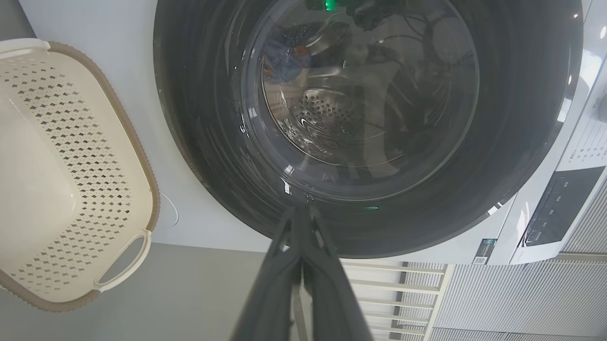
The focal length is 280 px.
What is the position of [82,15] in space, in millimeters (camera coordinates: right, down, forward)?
(-277, -195, 333)

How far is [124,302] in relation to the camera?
0.531 metres

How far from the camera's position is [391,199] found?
15.26 inches

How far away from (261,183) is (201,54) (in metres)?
0.181

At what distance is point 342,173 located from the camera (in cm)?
40.5

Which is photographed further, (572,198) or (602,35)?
(572,198)

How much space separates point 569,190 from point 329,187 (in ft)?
1.040

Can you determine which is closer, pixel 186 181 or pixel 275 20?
pixel 275 20

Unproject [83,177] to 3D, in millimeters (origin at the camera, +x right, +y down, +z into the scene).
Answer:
(-351, 12, 437)

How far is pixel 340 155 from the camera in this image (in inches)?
15.58

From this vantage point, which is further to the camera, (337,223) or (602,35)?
(337,223)

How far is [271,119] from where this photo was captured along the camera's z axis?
386 mm

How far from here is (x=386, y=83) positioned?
0.338 m

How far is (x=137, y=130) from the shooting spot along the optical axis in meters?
0.418

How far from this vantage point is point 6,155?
14.02 inches

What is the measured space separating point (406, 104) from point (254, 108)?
0.651 ft

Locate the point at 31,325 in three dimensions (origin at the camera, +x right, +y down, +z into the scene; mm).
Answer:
(-380, 216, 372)

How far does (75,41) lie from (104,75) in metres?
0.054

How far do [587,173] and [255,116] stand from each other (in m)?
0.432

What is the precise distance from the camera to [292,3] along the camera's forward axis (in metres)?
0.299

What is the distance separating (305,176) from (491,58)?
0.887 ft
